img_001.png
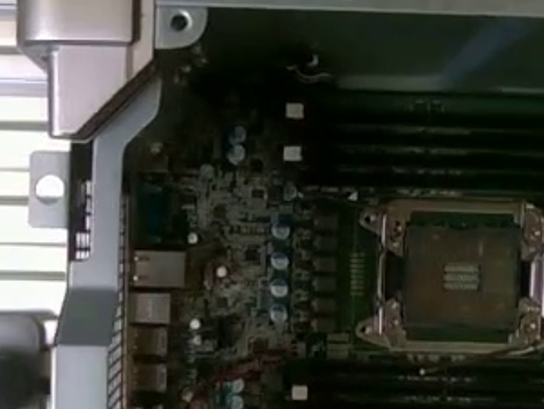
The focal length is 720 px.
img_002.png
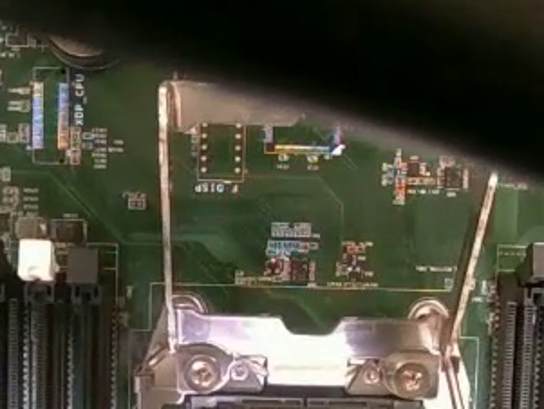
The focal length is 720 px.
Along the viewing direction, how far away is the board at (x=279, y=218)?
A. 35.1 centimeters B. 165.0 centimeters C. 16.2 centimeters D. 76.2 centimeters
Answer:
C.
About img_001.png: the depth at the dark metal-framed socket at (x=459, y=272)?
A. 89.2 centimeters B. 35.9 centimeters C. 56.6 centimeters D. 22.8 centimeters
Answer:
B.
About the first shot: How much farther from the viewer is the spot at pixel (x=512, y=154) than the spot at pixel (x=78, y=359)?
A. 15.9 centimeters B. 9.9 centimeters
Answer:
A.
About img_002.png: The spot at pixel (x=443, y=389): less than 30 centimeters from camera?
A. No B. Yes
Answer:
B.
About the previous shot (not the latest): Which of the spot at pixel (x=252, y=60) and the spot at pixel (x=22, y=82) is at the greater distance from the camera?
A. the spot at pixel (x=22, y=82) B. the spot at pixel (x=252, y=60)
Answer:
A.
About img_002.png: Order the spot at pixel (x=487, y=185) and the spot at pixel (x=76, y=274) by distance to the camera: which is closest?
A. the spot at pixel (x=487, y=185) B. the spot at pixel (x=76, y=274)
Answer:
B.
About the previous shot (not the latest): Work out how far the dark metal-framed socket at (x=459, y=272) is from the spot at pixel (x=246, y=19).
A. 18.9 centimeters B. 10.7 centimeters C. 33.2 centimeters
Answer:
A.
